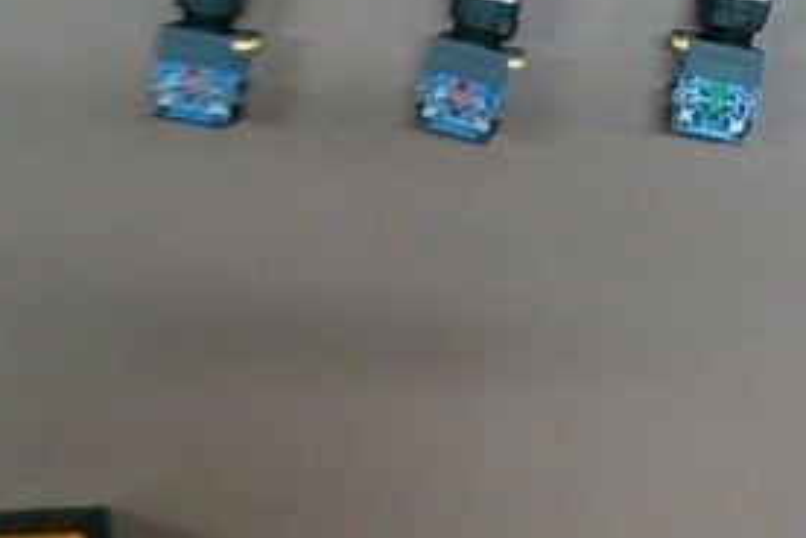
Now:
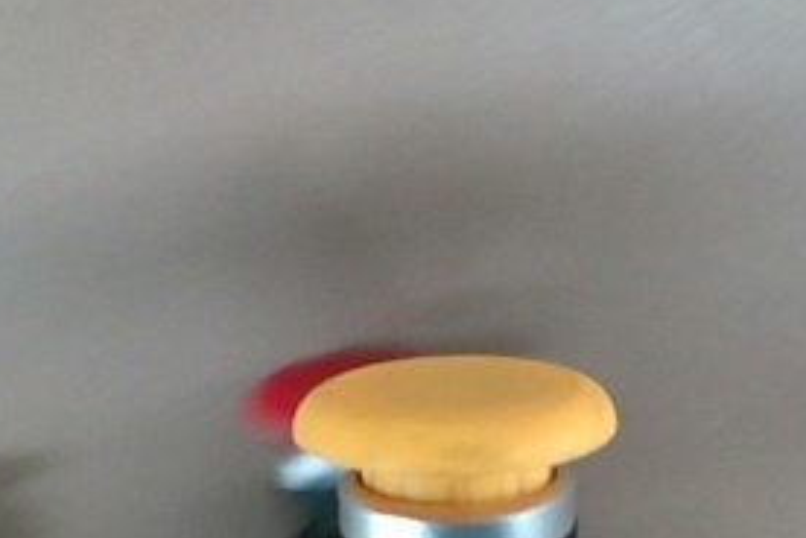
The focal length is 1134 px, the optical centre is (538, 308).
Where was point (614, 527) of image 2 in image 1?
[595, 87]
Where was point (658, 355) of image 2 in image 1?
[646, 3]
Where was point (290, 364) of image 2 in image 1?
out of view
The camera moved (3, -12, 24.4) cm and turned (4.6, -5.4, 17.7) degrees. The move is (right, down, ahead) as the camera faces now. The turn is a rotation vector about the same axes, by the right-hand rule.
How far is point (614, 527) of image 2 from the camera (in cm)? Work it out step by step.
In image 1: (595, 87)
Lens distortion: small
Corrected for the turn = (595, 87) rotated by (-4.6, 5.4, -17.7) degrees = (644, 155)
Disparity in y = 155 − 527 = -372 px
Pixels from centre = 155 − 308 = -153 px
Depth = (focal length × move down − pixels from centre × move ahead) / disparity = (1134 × (-12) − (-153) × 24.4) / (-372) = (-13608 − (-3733.2)) / (-372) = -9874.8 / (-372) = 26.5 cm
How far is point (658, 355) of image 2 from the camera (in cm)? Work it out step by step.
In image 1: (646, 3)
Lens distortion: small
Corrected for the turn = (646, 3) rotated by (-4.6, 5.4, -17.7) degrees = (667, 61)
Disparity in y = 61 − 355 = -294 px
Pixels from centre = 61 − 308 = -247 px
Depth = (focal length × move down − pixels from centre × move ahead) / disparity = (1134 × (-12) − (-247) × 24.4) / (-294) = (-13608 − (-6026.8)) / (-294) = -7581.2 / (-294) = 25.8 cm
